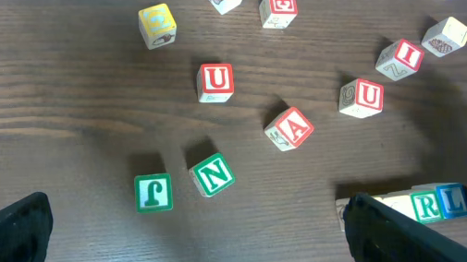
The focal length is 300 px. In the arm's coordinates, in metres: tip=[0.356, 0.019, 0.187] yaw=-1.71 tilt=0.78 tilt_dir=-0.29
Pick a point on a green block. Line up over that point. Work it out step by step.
Green block: pixel (153, 185)
Going straight down, the gripper lands at: (164, 204)
Gap right in the image ≈ -0.010 m
Gap up in the image ≈ 0.015 m
Image right, in the arm's axes = (cos(yaw), sin(yaw)) = (cos(-1.71), sin(-1.71)) = (-0.139, -0.990)
Image up, in the arm's axes = (-sin(yaw), cos(yaw)) = (0.990, -0.139)
Move = gap right · image right + gap up · image up = -0.010 · (-0.139, -0.990) + 0.015 · (0.990, -0.139) = (0.016, 0.008) m
Goal = tip + move = (0.356, 0.019) + (0.016, 0.008) = (0.372, 0.027) m
Length of the move = √(0.016² + 0.008²) = 0.018 m
Lined up to begin with (within 0.02 m)? 0.018 < 0.02, so yes
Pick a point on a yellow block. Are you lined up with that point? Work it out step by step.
Yellow block: pixel (154, 16)
Going straight down, the gripper lands at: (164, 204)
Gap right in the image ≈ -0.018 m
Gap up in the image ≈ 0.176 m
Image right, in the arm's axes = (cos(yaw), sin(yaw)) = (cos(-1.71), sin(-1.71)) = (-0.139, -0.990)
Image up, in the arm's axes = (-sin(yaw), cos(yaw)) = (0.990, -0.139)
Move = gap right · image right + gap up · image up = -0.018 · (-0.139, -0.990) + 0.176 · (0.990, -0.139) = (0.177, -0.007) m
Goal = tip + move = (0.356, 0.019) + (0.177, -0.007) = (0.533, 0.012) m
Length of the move = √(0.177² + (-0.007)²) = 0.177 m
Lined up (within 0.02 m)? 0.177 ≥ 0.02, so no
